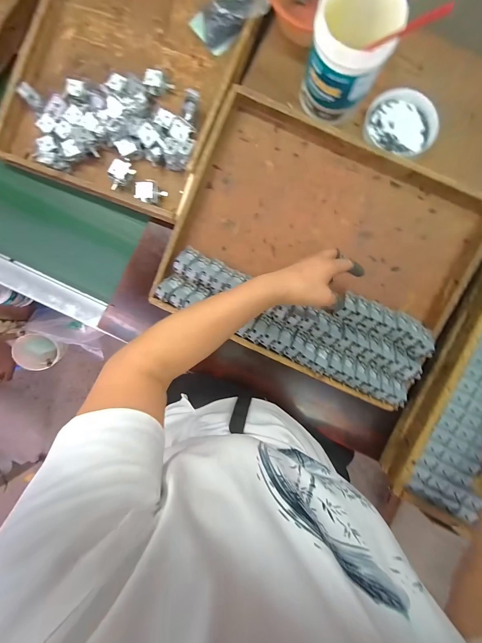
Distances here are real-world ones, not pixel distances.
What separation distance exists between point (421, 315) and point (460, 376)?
0.12 meters

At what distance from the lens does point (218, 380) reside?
0.52 meters

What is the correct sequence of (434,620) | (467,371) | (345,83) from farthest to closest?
(467,371), (345,83), (434,620)

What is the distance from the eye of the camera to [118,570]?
13.3 cm

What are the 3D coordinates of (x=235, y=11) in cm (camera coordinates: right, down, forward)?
(-1.0, -55.3, 46.6)

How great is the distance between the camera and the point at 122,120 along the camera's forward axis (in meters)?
0.48

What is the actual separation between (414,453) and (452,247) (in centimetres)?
36.2

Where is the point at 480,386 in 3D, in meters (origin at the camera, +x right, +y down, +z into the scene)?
(0.401, 0.109, 0.438)

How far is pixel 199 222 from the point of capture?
0.49 m

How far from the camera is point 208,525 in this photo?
0.587ft

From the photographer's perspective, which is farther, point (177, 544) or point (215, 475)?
point (215, 475)

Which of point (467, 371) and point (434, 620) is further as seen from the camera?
point (467, 371)

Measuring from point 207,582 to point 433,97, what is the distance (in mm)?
796

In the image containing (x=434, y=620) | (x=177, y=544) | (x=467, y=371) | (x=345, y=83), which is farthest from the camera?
(x=467, y=371)

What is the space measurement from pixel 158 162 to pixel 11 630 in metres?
0.59

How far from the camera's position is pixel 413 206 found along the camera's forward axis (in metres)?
0.46

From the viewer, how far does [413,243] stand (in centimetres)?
46.9

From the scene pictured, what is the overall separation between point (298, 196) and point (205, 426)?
42.6 centimetres

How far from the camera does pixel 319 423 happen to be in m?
0.51

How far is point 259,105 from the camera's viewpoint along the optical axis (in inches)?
17.34

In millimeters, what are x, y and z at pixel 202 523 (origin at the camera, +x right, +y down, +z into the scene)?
(-27, 137, 178)

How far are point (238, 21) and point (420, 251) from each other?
0.53 meters

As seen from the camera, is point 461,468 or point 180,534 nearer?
point 180,534
